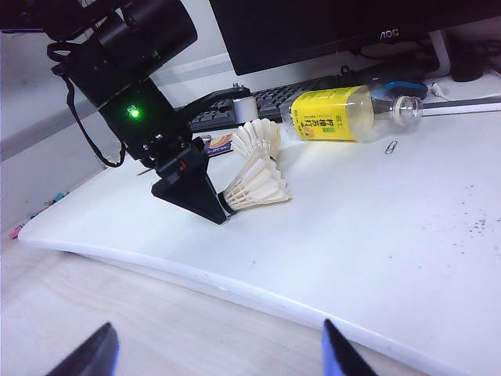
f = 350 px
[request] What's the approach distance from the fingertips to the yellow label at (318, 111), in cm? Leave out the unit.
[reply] 35.7
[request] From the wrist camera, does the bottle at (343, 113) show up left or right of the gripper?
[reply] right
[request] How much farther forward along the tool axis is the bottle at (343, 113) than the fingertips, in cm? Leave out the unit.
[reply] 33.5
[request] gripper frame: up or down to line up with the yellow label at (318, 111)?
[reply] down
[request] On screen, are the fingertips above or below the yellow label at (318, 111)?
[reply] below
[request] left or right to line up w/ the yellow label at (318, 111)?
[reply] right
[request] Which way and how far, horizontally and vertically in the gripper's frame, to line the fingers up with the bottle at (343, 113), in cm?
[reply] right by 10.4; down by 6.2
